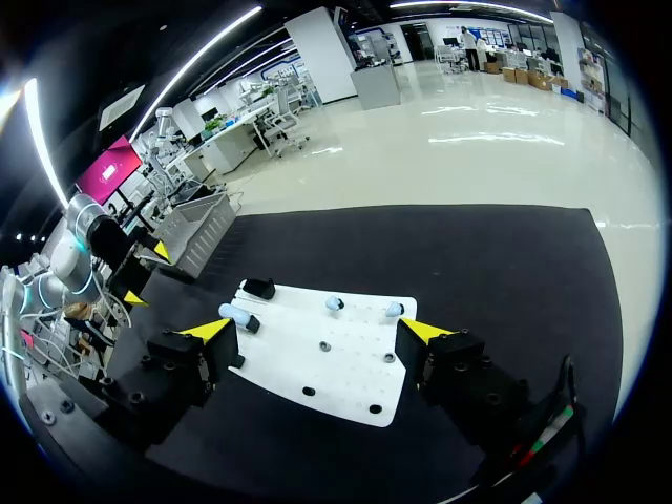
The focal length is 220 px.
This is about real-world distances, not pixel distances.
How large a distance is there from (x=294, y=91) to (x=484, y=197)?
5.08 meters

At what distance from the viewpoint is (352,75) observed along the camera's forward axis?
288.6cm

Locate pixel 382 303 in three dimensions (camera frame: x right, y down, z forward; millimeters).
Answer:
(75, 74, 266)

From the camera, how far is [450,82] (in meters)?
3.26

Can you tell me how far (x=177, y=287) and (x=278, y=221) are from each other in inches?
12.60

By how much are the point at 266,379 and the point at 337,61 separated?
5635 mm

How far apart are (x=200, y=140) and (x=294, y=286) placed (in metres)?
4.63

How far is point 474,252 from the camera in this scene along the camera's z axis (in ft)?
0.86

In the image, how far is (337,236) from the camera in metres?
0.38

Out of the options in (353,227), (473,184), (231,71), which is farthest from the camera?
(231,71)

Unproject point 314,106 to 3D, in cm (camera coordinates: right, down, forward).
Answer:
(-22.4, -353.9, 488.9)

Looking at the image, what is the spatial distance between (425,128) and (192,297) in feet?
9.07

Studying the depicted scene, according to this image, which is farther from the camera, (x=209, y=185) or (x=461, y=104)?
(x=209, y=185)

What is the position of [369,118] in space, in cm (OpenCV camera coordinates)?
(71.3, -198.1, 301.4)

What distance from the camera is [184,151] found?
3.87 meters

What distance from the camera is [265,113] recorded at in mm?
3264

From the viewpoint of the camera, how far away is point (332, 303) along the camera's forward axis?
0.883ft

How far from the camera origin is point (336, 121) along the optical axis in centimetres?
342.4

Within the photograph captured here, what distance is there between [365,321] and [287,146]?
361.1 cm

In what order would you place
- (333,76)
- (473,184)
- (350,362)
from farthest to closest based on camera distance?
(333,76)
(473,184)
(350,362)

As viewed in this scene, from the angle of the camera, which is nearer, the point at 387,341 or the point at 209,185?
the point at 387,341

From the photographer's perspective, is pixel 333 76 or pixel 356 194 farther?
pixel 333 76

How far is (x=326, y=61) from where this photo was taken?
150.95 inches
